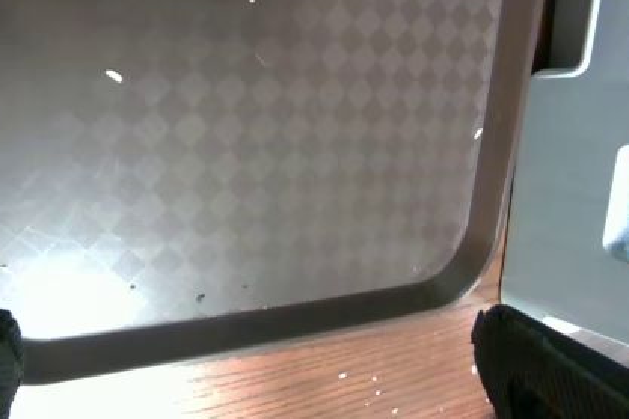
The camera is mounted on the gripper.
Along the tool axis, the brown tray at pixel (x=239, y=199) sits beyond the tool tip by 0.130 meters.
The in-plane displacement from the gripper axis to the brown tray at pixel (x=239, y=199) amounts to 0.002 meters left and 0.047 meters down.
